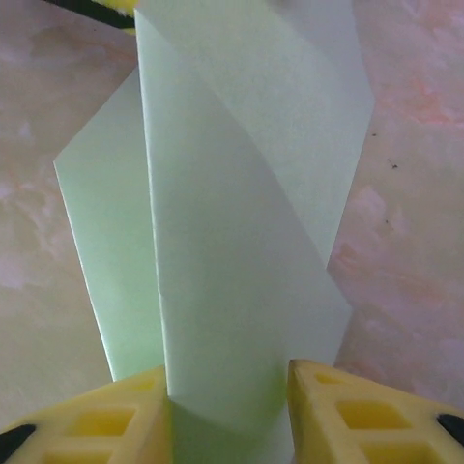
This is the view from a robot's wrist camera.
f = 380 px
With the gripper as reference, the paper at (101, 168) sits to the left.
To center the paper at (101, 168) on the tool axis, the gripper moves 5 centimetres left and 4 centimetres up.
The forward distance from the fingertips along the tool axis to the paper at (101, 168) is 6 centimetres.
